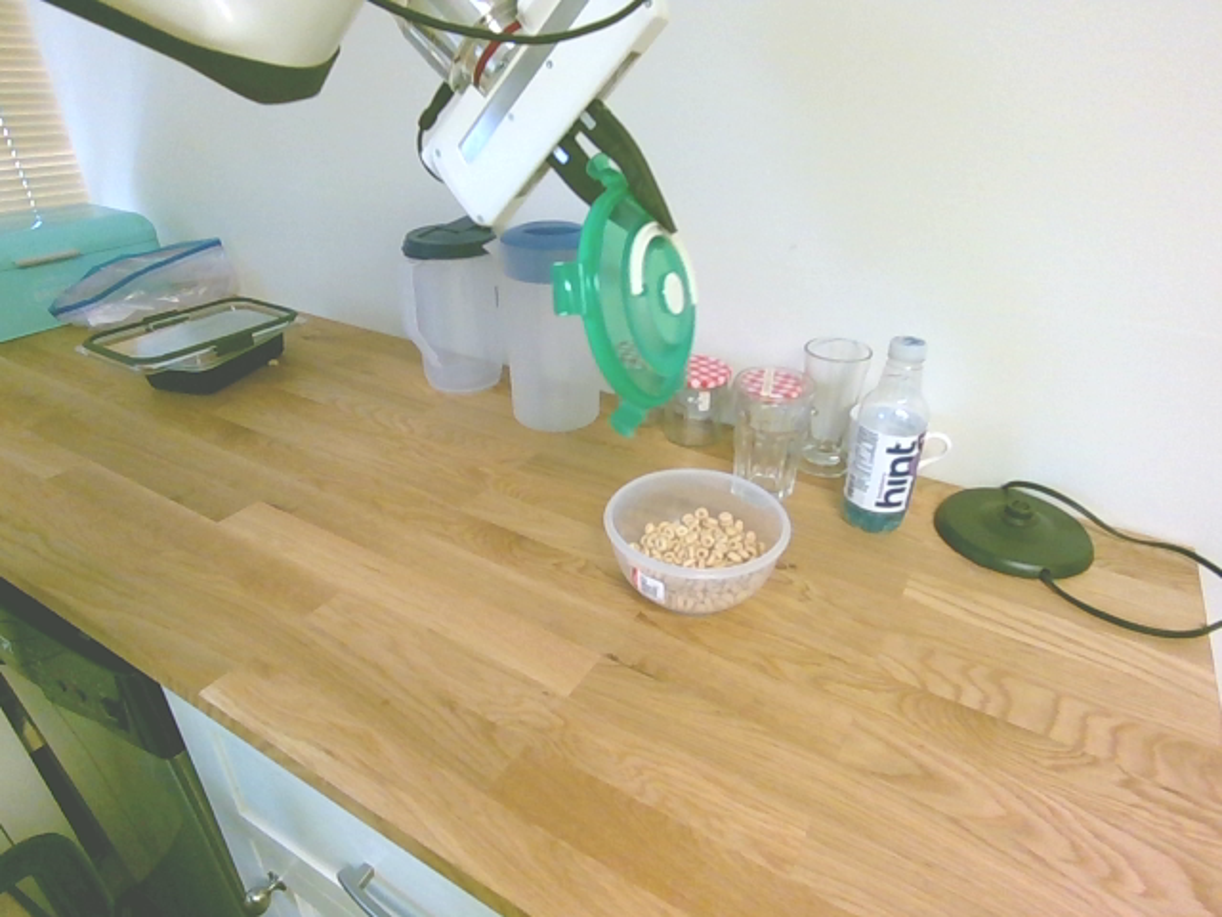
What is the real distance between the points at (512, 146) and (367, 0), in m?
0.123
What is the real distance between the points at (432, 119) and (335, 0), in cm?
12.0
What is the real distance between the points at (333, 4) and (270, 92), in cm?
6.8
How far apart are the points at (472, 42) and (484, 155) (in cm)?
7.3
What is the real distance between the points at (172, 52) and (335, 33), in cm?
9.5
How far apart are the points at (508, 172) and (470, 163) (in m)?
0.032
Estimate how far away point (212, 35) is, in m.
0.431
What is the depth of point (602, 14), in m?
0.481
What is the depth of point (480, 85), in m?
0.521
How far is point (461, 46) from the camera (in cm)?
49.5
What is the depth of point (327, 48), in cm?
47.5
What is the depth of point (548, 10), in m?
0.493
